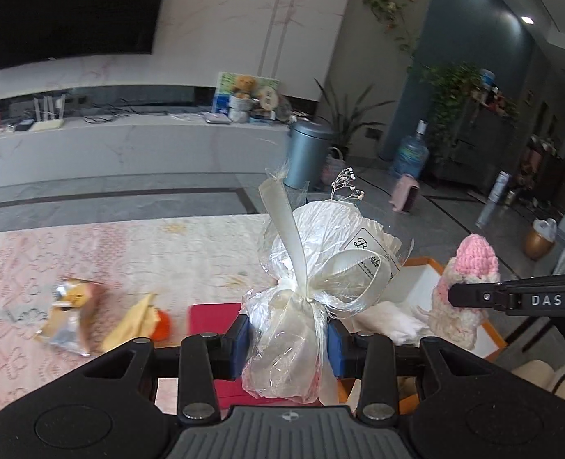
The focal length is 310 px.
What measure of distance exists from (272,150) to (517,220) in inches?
111.17

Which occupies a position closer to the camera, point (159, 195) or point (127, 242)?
point (127, 242)

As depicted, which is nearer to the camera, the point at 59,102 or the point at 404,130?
the point at 59,102

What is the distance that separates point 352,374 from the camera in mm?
97

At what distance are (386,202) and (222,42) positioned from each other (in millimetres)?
1474

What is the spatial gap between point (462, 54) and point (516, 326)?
2.381 metres

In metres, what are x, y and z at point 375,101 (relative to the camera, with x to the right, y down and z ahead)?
(0.714, -1.012, 2.173)

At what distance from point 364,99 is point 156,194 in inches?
64.24

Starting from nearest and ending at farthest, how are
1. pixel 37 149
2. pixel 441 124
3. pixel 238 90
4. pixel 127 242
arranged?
pixel 127 242 < pixel 37 149 < pixel 238 90 < pixel 441 124

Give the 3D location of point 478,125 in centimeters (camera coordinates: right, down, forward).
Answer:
(184.3, -101.5, 234.8)

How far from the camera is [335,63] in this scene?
1888mm

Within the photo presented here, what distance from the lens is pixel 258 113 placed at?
180.1 cm

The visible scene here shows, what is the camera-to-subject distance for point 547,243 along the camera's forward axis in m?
1.707

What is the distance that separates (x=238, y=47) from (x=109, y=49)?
761 mm

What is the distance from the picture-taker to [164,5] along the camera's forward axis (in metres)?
1.265

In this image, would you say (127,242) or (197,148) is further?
(197,148)

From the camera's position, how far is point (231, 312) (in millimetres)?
295

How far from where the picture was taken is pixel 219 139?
5.465ft

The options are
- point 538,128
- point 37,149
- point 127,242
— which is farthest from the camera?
point 538,128

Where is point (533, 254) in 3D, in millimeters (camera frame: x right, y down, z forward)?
(2004, 161, 1828)

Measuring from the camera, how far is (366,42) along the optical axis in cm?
186.0

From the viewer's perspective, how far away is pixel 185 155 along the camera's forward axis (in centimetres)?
164.1

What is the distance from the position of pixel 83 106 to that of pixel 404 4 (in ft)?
7.617
